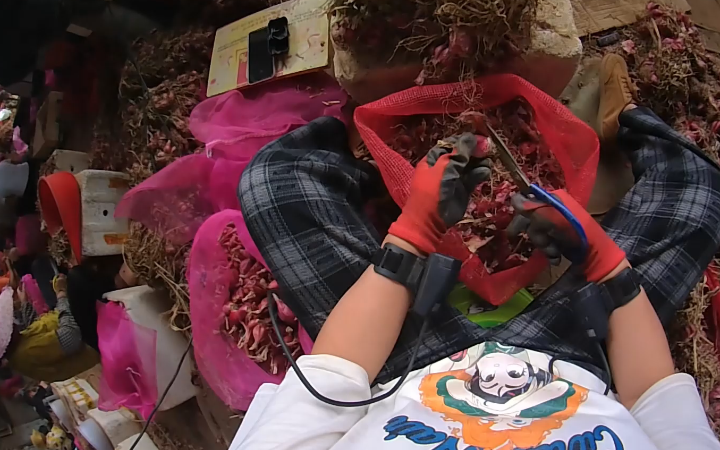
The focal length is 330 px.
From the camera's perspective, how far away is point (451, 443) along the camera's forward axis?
0.198 metres

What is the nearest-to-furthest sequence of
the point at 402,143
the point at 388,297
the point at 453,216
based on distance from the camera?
the point at 388,297 → the point at 453,216 → the point at 402,143

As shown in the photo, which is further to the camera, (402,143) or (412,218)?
(402,143)

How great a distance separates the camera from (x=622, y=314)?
270 millimetres

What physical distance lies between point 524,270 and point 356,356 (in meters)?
0.269

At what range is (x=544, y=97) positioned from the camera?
363 millimetres

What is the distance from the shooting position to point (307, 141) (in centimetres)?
55.0

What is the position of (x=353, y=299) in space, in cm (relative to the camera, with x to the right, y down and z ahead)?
(-0.8, 8.2, 35.4)

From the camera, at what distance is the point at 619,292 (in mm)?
268

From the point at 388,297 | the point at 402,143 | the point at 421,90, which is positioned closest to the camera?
the point at 388,297

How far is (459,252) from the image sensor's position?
17.48 inches

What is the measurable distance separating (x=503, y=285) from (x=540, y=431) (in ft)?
0.838

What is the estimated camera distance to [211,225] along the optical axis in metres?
0.534

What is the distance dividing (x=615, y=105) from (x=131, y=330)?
5.034 ft

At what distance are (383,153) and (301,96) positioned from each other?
0.366m

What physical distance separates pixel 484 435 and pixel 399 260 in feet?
0.660

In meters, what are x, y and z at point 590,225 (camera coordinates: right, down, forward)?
(0.258, 0.001, 0.301)

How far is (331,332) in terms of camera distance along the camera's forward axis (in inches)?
13.51

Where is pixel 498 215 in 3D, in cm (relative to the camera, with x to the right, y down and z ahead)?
(20.6, -1.4, 45.6)

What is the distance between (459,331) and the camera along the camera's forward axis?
0.408m

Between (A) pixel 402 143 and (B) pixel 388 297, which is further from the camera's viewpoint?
(A) pixel 402 143

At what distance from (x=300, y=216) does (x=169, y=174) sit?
501mm

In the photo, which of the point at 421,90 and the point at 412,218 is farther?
the point at 421,90
